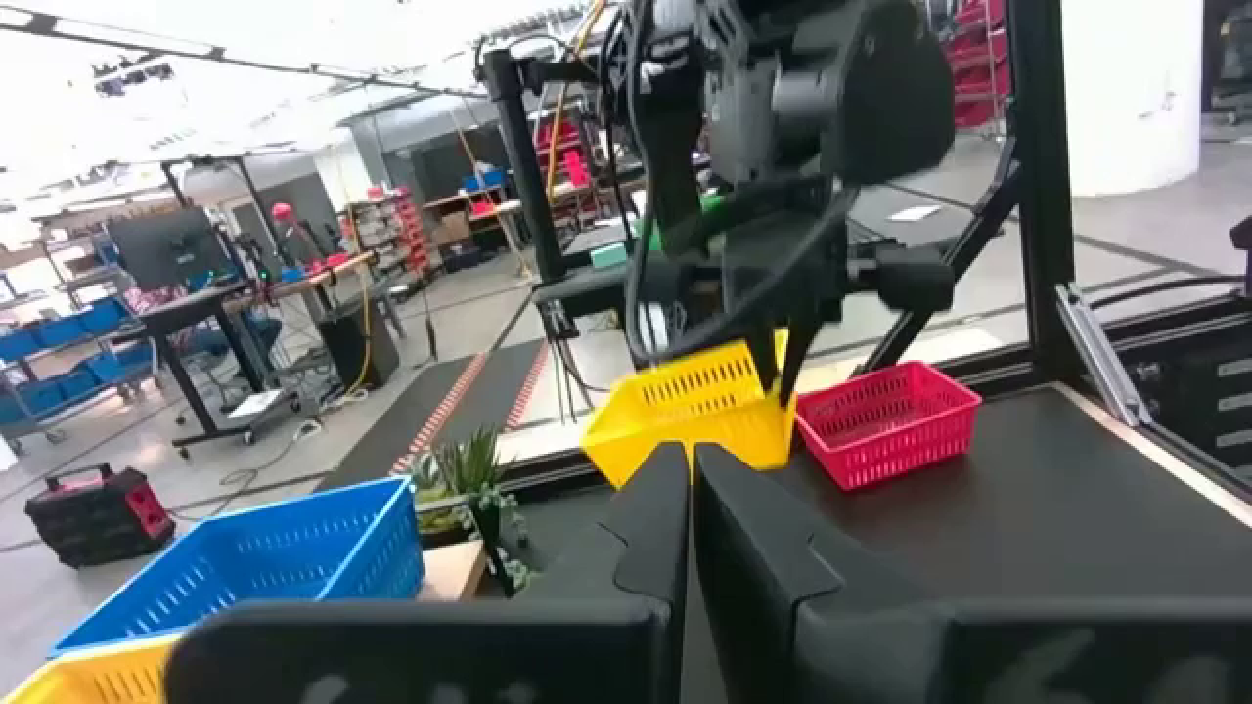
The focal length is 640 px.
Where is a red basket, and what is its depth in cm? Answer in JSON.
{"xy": [853, 423], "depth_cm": 68.1}
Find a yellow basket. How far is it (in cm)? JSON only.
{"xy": [110, 667], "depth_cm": 28.5}
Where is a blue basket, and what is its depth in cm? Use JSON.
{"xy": [323, 546], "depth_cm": 39.1}
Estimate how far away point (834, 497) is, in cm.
59.4
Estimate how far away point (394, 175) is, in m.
4.877
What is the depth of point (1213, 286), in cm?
72.0
